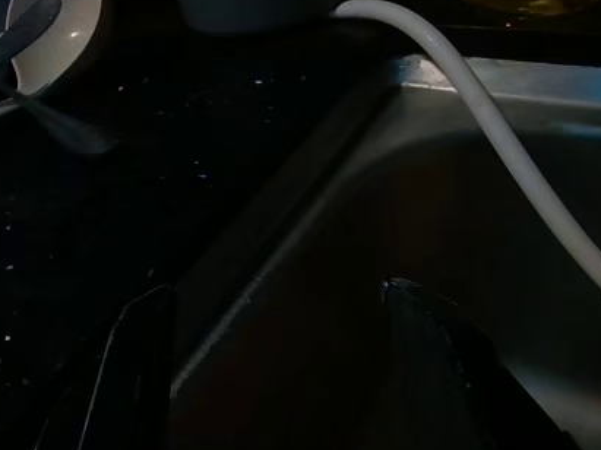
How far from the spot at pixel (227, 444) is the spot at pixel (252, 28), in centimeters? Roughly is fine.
Estimated: 21 cm.

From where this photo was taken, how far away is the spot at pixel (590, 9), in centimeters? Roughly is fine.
That's 29 cm.

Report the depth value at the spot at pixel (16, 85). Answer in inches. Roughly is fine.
Maybe 12 in.

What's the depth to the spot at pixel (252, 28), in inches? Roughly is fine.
The spot at pixel (252, 28) sits about 13 in away.

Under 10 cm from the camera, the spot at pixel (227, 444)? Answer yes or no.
no

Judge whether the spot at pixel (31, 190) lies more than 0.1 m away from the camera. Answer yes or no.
yes

